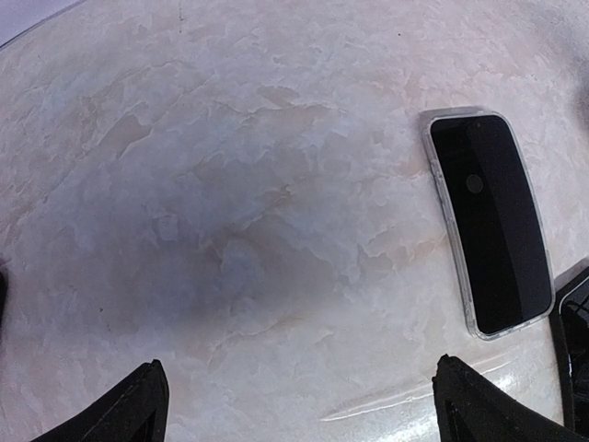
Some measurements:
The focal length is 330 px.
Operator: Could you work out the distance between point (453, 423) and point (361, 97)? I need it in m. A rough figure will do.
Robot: 0.20
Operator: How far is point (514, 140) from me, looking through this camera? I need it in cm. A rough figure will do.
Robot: 20
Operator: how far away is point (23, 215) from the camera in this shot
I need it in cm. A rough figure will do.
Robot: 19
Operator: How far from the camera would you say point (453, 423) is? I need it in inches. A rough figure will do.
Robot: 3
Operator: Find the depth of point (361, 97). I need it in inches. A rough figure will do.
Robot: 8
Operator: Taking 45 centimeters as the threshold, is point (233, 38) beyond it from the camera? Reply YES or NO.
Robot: NO
